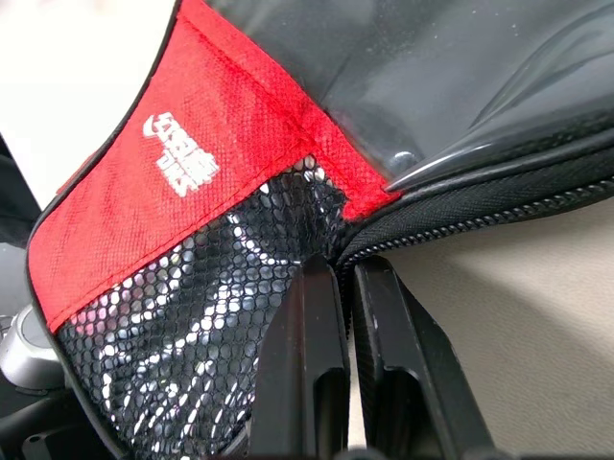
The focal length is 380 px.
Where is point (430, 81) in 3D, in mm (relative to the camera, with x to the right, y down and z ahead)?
(33, -38, 96)

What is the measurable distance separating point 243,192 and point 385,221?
0.138 feet

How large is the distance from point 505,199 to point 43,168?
8.88 inches

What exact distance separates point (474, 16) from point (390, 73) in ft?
0.076

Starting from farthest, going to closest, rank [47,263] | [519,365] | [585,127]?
[47,263] → [519,365] → [585,127]

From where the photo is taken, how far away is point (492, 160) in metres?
0.070

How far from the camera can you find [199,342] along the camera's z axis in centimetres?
10.4

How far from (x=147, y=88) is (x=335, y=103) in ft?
0.224

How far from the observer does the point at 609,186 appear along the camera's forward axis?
0.062 metres

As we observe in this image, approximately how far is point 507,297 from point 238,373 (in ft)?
0.233

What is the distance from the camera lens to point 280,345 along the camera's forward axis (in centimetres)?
6.5

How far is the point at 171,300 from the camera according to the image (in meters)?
0.111

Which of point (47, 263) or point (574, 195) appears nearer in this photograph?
point (574, 195)

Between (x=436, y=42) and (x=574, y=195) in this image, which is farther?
(x=436, y=42)

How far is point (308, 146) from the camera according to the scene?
0.324ft

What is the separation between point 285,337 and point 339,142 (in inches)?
2.03

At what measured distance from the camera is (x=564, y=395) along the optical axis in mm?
85

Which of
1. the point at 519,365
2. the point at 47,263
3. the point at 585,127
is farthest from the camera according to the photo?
the point at 47,263

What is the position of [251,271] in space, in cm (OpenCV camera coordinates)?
(-1.4, 1.2, 10.4)

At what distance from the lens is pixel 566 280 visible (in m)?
0.088

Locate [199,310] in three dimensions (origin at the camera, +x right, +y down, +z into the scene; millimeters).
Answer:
(-29, 23, 107)

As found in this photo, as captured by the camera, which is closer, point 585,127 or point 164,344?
point 585,127

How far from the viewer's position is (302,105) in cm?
10.1
